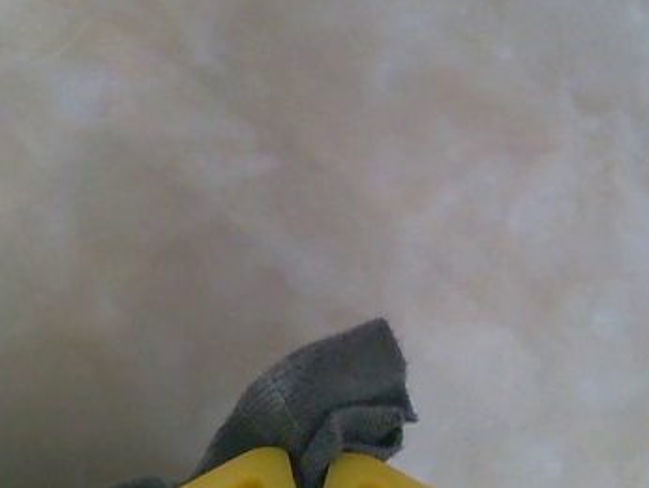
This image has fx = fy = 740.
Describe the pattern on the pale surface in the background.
It has a soft, cloudy, marble-like mottling in beige and off-white tones.
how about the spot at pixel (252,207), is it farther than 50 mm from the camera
yes
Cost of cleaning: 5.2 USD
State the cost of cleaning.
The cost of cleaning is 5.2 USD.
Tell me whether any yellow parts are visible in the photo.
Yes, there are.
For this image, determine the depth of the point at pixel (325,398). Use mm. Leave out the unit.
98
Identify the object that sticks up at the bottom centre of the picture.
It is a folded piece of dark grey fabric.
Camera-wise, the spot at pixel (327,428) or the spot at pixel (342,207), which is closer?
spot at pixel (327,428)
